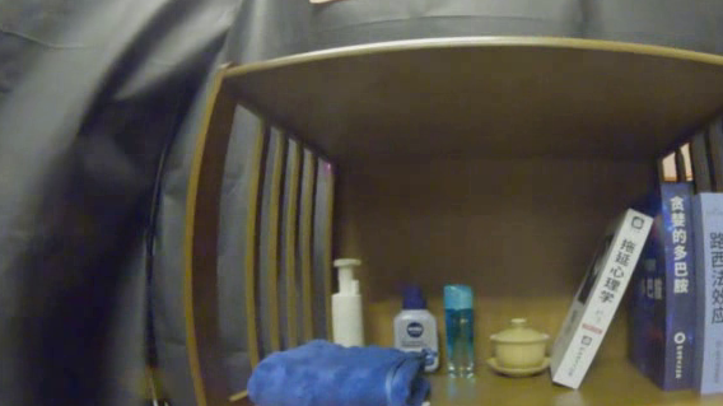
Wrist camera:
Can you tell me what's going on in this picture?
A wooden shelf with slatted sides holds a folded blue cloth, a few bottles, a lidded cup on a saucer and some books with Chinese titles, with dark fabric hanging around it.
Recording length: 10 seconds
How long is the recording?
The recording is 10 seconds long.
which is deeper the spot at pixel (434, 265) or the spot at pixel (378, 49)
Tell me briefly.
the spot at pixel (434, 265)
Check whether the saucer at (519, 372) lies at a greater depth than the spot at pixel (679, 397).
yes
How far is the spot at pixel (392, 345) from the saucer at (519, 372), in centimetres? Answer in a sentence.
That's roughly 22.5cm.
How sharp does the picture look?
Slightly soft and grainy
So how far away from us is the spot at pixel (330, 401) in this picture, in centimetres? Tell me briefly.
About 34.7cm from the camera.
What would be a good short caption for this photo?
Toiletries and books on a shelf
